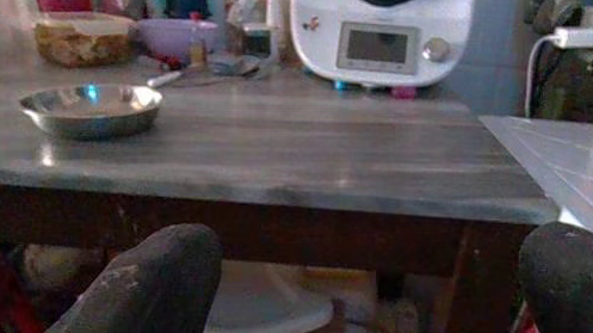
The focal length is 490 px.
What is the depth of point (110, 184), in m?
0.386
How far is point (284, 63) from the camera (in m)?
0.883
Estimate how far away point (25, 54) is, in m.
0.739
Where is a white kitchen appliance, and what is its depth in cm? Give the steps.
Pixel: (384, 11)
Edge pixels: (290, 14), (473, 14)
Size in pixels = 473 - 290 = 183 px
True size ≈ 27.2 cm
Depth = focal length * true size / size in pixels = 490 * 27.2 / 183 = 72.8 cm
